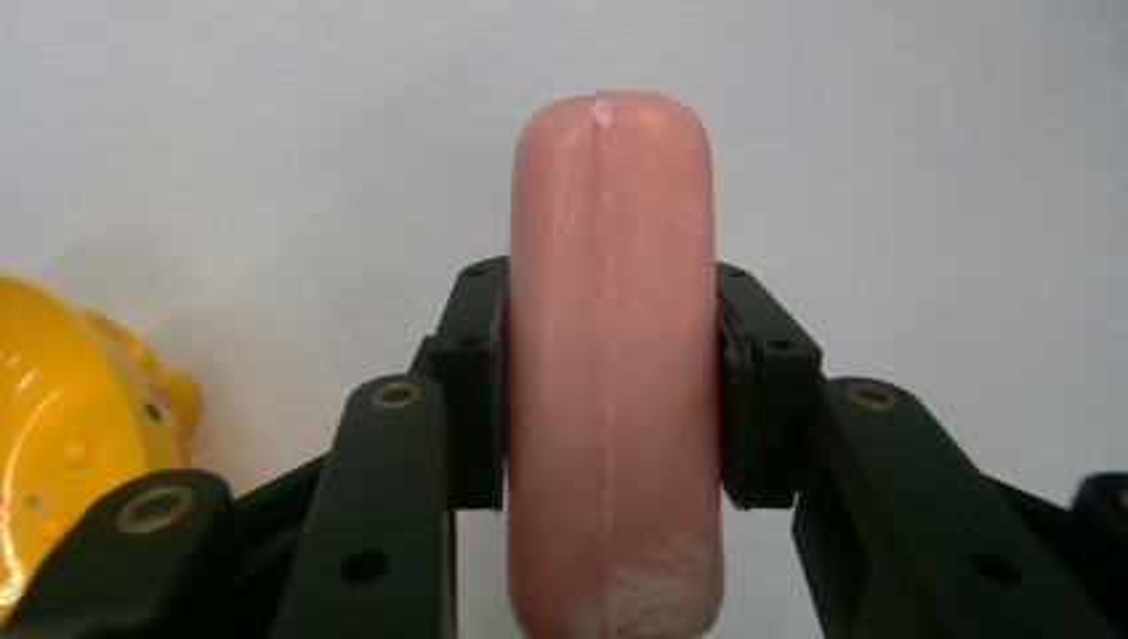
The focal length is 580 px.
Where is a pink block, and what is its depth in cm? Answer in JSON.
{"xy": [615, 571], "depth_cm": 7.7}
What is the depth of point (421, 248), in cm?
22.0
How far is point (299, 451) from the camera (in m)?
0.196
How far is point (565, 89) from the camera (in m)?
0.244
